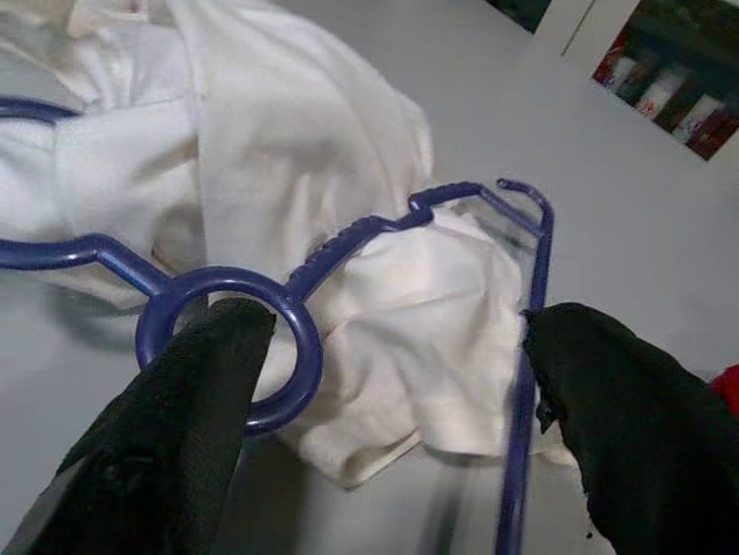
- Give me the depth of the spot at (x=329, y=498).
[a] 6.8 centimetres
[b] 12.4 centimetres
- b
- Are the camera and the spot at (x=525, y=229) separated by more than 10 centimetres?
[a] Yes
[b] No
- a
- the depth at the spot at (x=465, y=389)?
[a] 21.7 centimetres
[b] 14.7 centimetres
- b
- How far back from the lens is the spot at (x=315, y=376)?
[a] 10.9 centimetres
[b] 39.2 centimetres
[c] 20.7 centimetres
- a
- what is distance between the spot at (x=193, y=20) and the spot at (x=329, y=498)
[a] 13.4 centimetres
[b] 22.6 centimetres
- a
